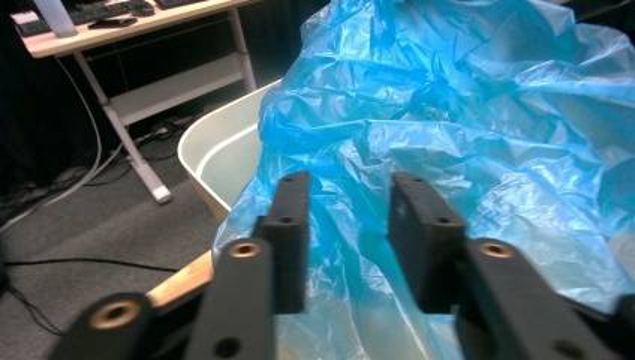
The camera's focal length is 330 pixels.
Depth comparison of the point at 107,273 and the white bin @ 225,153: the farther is the point at 107,273.
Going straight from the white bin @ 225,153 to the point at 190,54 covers 1.85 m.
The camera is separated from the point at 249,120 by 0.21 m.
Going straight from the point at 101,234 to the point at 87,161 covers 0.57 m.
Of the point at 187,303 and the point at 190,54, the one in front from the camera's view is the point at 187,303.
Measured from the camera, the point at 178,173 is 1.66 m away.
